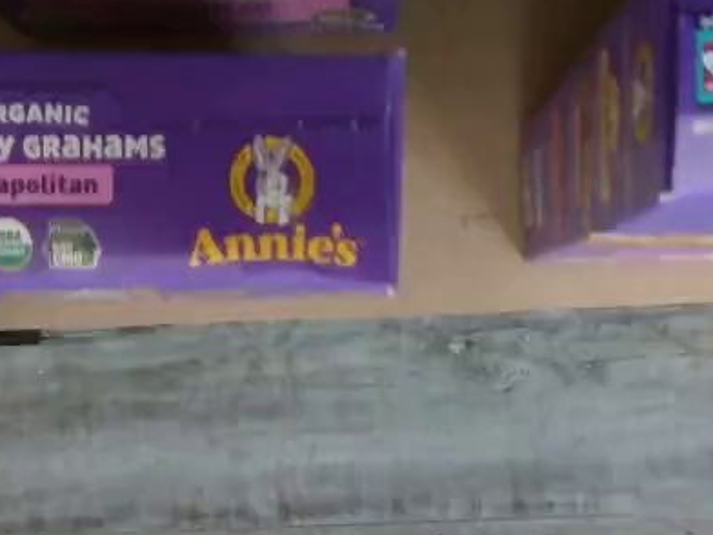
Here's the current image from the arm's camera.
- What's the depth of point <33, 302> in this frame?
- 15.8 inches
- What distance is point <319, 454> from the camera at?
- 18.5 inches
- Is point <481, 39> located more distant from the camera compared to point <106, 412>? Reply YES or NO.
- NO
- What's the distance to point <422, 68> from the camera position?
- 16.0 inches
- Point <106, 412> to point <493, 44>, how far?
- 8.8 inches
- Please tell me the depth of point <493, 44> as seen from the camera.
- 16.0 inches
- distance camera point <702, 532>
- 18.2 inches
